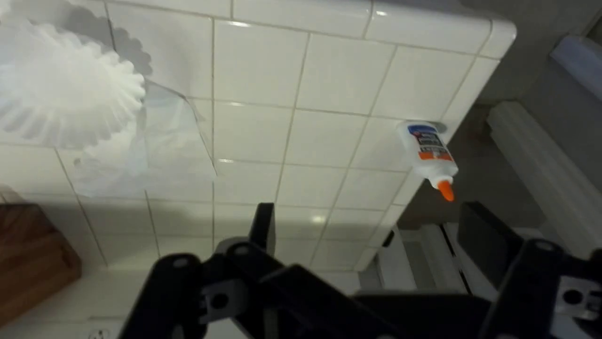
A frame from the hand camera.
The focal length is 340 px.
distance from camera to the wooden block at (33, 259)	0.61 meters.
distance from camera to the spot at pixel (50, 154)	0.53 meters.
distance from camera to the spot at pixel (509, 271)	0.10 meters.
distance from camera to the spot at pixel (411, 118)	0.54 meters.
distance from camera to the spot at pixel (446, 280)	2.34 meters.
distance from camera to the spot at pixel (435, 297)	0.10 meters.
